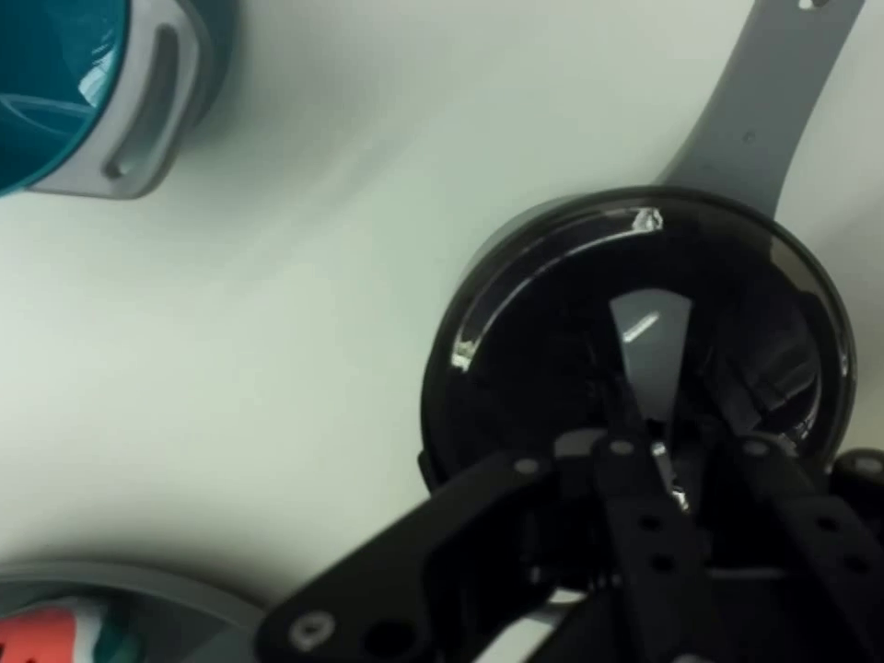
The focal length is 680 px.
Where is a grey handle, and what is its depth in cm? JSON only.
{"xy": [734, 159], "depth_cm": 17.2}
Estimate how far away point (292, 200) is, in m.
0.242
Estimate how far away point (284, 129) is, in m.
0.235
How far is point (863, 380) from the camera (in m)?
0.271
